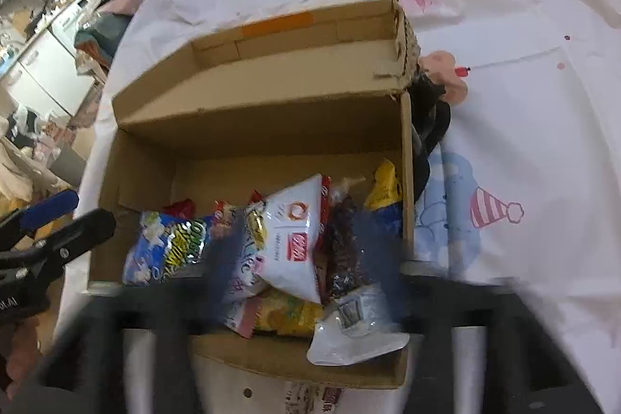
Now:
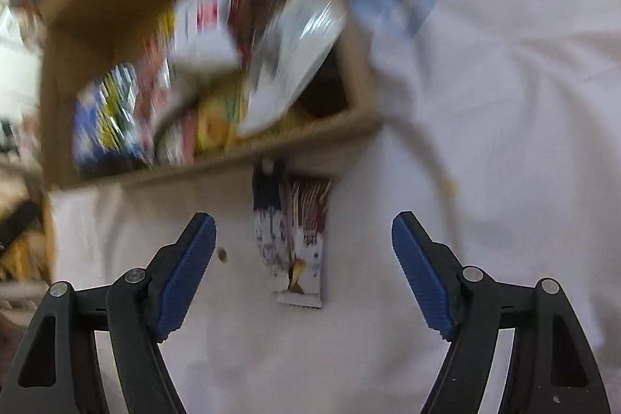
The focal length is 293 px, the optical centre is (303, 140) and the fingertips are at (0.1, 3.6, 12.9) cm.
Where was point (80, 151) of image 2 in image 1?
[134, 274]
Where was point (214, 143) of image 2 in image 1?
[270, 328]
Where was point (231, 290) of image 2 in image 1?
out of view
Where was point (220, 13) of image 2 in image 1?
[309, 249]
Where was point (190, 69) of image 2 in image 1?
[273, 285]
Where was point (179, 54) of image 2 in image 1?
[267, 272]
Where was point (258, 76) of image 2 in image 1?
[330, 313]
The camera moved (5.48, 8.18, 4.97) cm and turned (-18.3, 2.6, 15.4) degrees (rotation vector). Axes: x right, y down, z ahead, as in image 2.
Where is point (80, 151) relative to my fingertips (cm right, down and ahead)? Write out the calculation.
Same point in image 1: (134, 274)
Lens distortion: too large to triangulate
Depth by eye ≈ 19.9 cm
Right of the camera ≈ -19.3 cm
Down from the camera ≈ 1.0 cm
Offset = (right, down, depth) - fingertips = (-19.3, 1.0, 19.9) - (0.1, 3.6, 12.9) = (-19.4, -2.6, 7.0) cm
If I closed now, would that point be between the fingertips? no
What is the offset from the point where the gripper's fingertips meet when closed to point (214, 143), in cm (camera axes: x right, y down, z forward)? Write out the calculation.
Same point in image 1: (270, 328)
Lens distortion: too large to triangulate
Depth by eye ≈ 18.4 cm
Right of the camera ≈ -5.8 cm
Down from the camera ≈ 0.2 cm
Offset = (right, down, depth) - fingertips = (-5.8, 0.2, 18.4) - (0.1, 3.6, 12.9) = (-5.9, -3.4, 5.5) cm
If I closed now, would that point be between the fingertips? no
